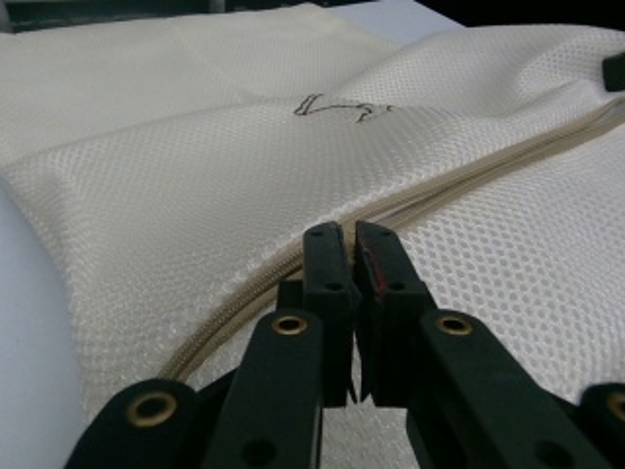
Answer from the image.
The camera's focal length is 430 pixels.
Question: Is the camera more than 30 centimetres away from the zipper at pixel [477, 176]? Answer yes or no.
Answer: no

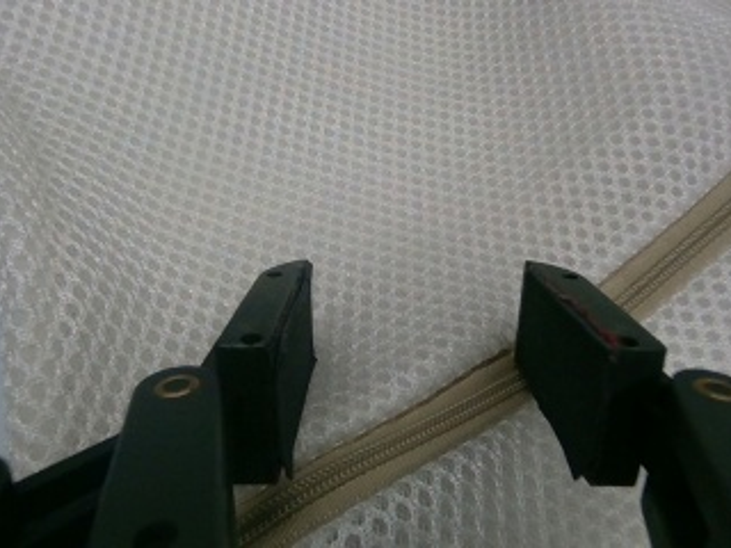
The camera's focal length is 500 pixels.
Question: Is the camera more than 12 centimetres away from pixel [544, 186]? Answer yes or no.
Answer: yes

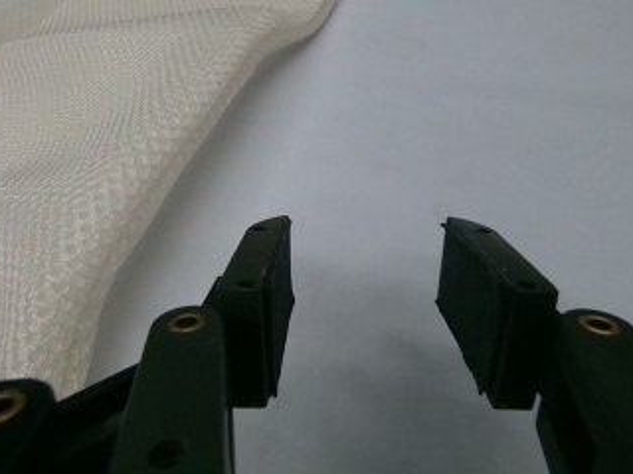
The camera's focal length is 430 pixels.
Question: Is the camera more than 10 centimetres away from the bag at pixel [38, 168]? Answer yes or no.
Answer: yes

